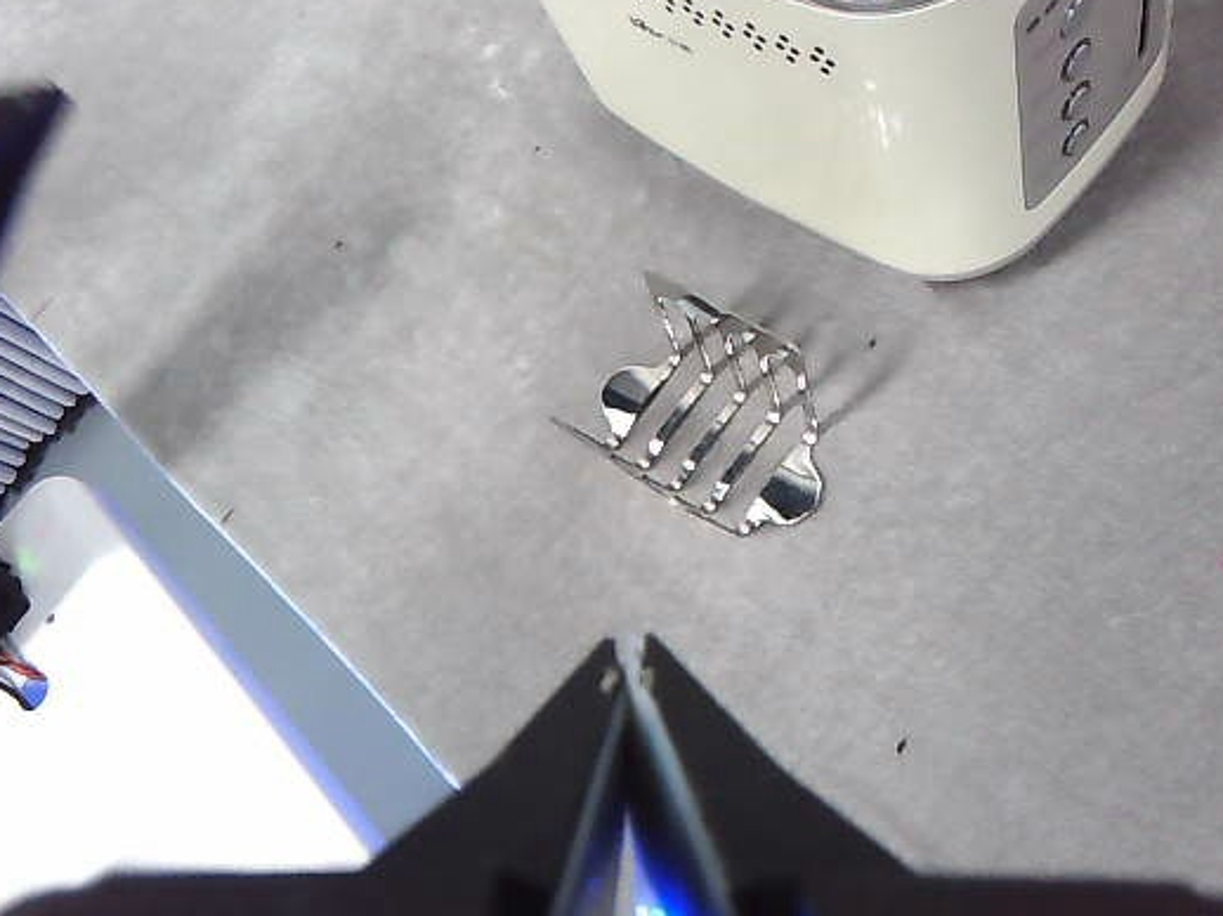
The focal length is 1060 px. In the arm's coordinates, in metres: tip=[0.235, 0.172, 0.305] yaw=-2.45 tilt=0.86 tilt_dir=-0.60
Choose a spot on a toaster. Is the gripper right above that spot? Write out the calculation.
Toaster: at (912, 74)
Where the gripper would land: (875, 885)
Offset right in the picture ≈ 0.043 m
Offset up in the picture ≈ 0.212 m
Picture right, in the arm's axes = (cos(yaw), sin(yaw)) = (cos(-2.45), sin(-2.45)) = (-0.770, -0.638)
Picture up, in the arm's axes = (-sin(yaw), cos(yaw)) = (0.638, -0.770)
Move = offset right * picture right + offset up * picture up = 0.043 * (-0.770, -0.638) + 0.212 * (0.638, -0.770) = (0.102, -0.191) m
Goal = tip + move = (0.235, 0.172) + (0.102, -0.191) = (0.337, -0.019) m
Length of the move = sqrt(0.102^2 + (-0.191)^2) = 0.217 m
Lined up (within 0.02 m)? 0.217 >= 0.02, so no
